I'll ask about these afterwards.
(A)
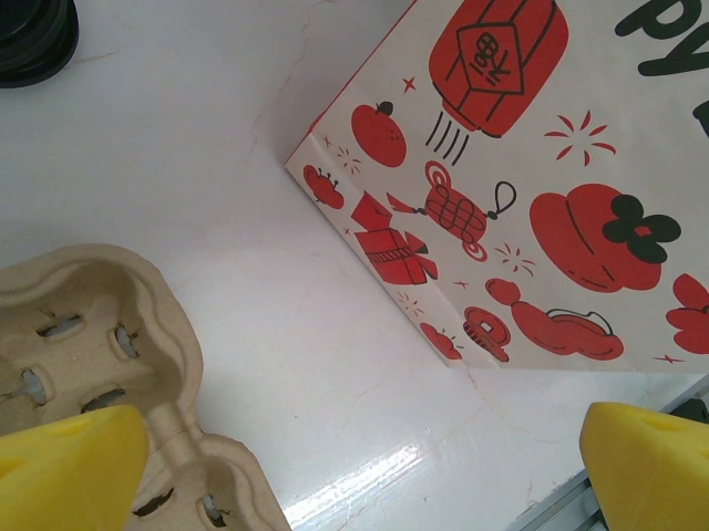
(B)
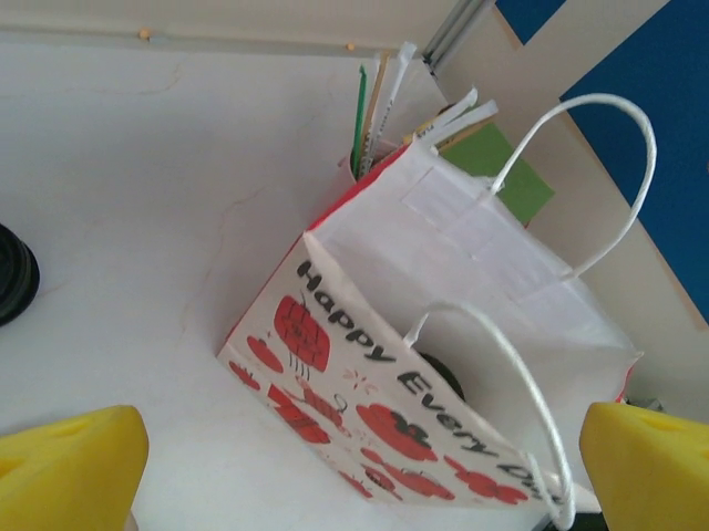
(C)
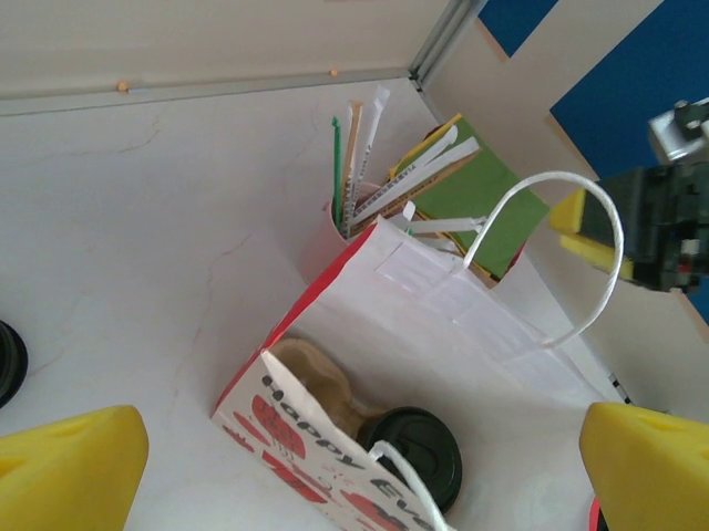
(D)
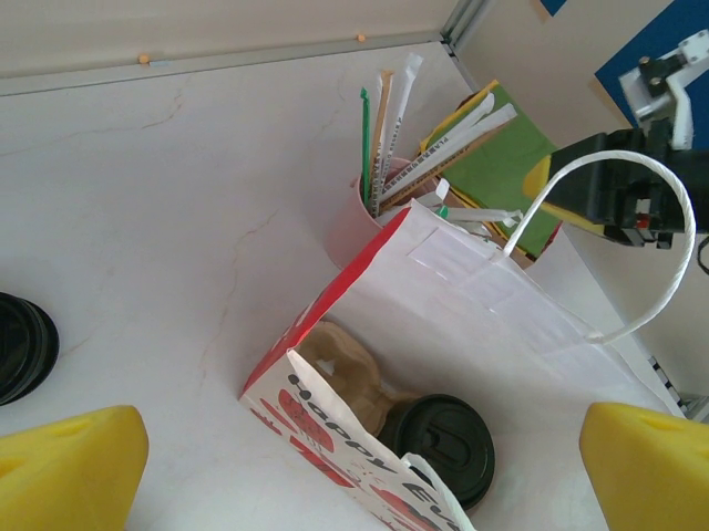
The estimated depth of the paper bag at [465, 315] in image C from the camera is 0.301 meters.
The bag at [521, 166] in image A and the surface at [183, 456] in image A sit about 0.205 meters from each other.
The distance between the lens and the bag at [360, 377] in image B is 0.246 meters.
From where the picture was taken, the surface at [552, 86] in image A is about 0.145 meters away.
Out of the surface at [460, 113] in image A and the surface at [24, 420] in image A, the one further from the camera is the surface at [24, 420] in image A.
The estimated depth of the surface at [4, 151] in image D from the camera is 0.428 meters.
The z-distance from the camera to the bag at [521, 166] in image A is 0.173 meters.
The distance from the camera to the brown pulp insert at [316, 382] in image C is 0.445 meters.
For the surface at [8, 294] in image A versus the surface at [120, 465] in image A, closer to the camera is the surface at [120, 465] in image A.
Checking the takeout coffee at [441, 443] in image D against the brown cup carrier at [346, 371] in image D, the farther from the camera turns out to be the brown cup carrier.
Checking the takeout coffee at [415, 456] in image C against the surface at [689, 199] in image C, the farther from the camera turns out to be the takeout coffee at [415, 456] in image C.
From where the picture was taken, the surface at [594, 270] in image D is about 0.718 meters away.
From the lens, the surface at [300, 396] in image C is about 0.203 meters away.
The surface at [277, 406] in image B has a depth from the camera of 0.393 meters.
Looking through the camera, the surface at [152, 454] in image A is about 0.205 meters away.
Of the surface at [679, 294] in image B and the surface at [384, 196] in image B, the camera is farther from the surface at [679, 294] in image B.
